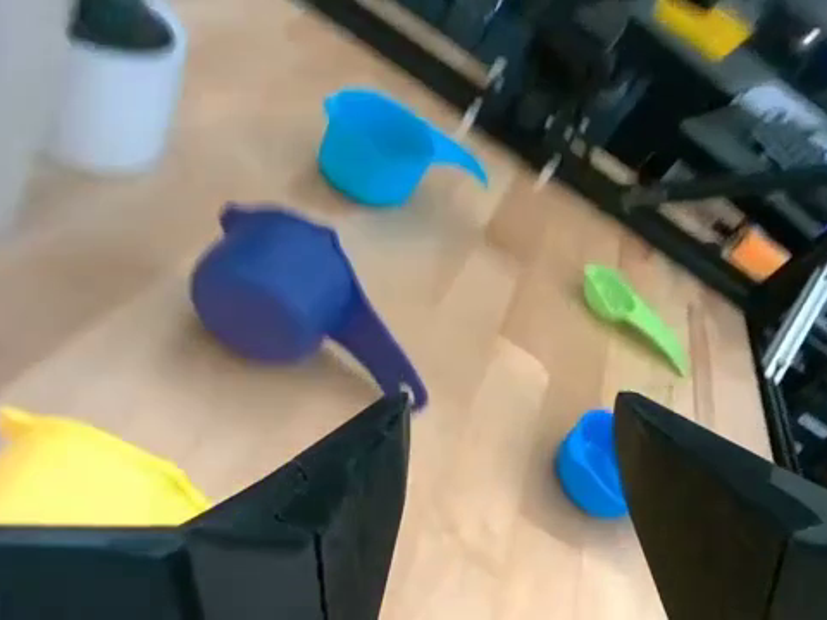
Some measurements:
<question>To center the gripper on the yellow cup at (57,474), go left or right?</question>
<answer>left</answer>
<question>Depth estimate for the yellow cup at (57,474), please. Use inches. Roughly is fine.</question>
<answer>around 6 inches</answer>
